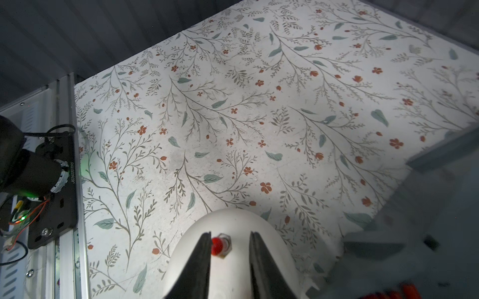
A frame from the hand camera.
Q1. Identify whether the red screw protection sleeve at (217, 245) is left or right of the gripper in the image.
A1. Left

